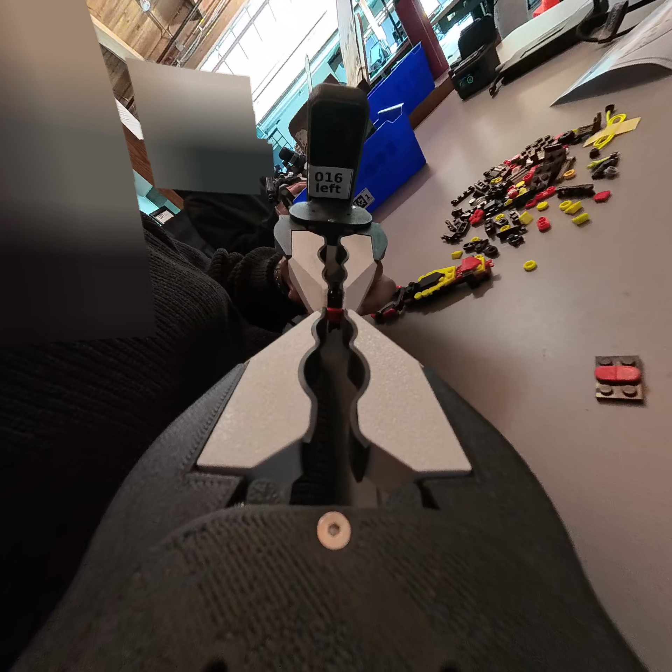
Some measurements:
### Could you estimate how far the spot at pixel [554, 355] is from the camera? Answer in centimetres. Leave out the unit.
16.8

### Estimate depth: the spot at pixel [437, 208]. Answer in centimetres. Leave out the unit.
38.7

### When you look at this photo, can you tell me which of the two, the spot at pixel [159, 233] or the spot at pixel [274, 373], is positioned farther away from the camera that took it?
spot at pixel [159, 233]

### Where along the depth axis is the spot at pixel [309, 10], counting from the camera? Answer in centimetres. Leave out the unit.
445.9

